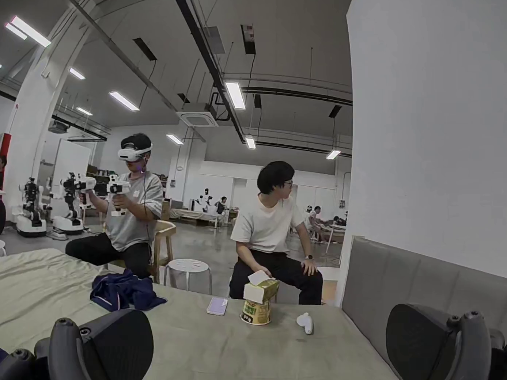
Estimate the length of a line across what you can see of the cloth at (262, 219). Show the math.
Real size: about 37.1 cm
Edges: (240, 211), (288, 229)
Size in the image = sqrt((288 - 240)^2 + (229 - 211)^2) = 51 px
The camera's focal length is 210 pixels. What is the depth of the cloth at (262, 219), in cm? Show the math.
Depth = focal length * real size / size in the image = 210 * 37.1 / 51 = 152.8 cm
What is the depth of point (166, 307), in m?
0.739
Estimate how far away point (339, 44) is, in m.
4.115
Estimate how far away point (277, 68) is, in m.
5.589
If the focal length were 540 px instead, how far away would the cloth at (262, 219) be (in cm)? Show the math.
Depth = focal length * real size / size in the image = 540 * 37.1 / 51 = 392.8 cm
